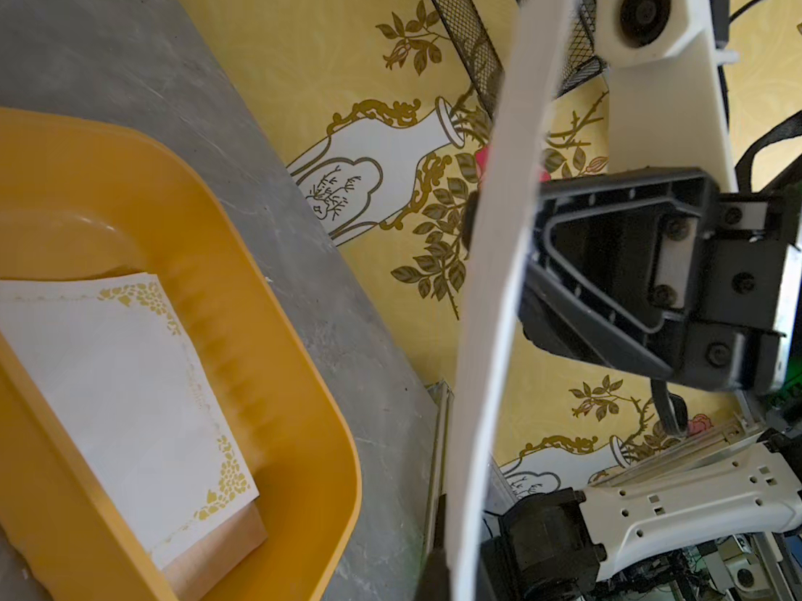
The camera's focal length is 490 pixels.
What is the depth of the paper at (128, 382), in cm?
24.5
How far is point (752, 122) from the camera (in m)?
0.614
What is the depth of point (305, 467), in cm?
31.7
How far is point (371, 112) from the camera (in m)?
0.628
